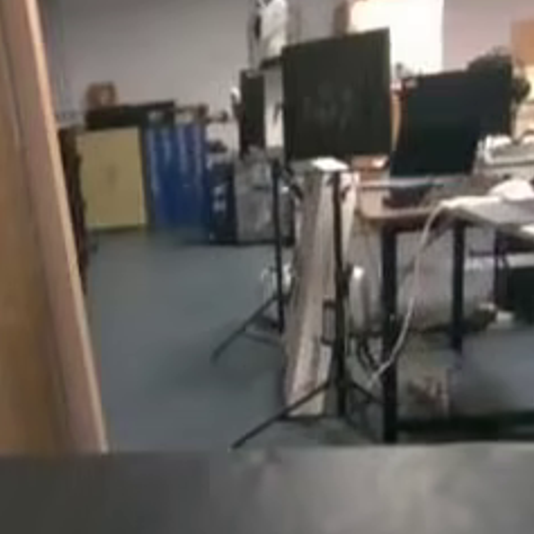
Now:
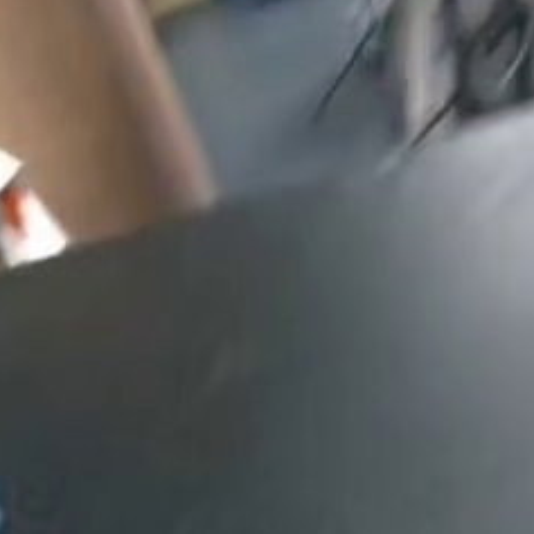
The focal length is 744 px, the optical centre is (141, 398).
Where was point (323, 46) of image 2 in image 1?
[229, 300]
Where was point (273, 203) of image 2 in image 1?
[148, 467]
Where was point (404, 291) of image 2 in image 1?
out of view
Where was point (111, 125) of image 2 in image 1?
[23, 322]
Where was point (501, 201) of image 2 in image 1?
[340, 526]
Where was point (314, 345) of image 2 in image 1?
out of view
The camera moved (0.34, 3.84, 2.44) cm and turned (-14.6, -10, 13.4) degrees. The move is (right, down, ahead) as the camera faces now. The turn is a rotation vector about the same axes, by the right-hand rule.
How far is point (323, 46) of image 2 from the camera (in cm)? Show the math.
Match in image 1: (229, 300)
Lens distortion: small
Corrected for the turn = (229, 300) rotated by (14.6, 10, -13.4) degrees = (324, 53)
Shift in y = 53 - 46 = 7 px, too small to triangulate
Depth by eye ~ 401.5 cm
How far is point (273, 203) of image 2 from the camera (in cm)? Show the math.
Match in image 1: (148, 467)
Lens distortion: small
Corrected for the turn = (148, 467) rotated by (14.6, 10, -13.4) degrees = (273, 258)
Shift in y = 258 - 203 = 55 px
Pixels from centre = 258 - 398 = -140 px
Depth = (focal length * move down - pixels from centre * move ahead) / shift = (744 * 3.84 - (-140) * 2.44) / 55 = (2856.96 - (-341.6)) / 55 = 3198.56 / 55 = 58.2 cm
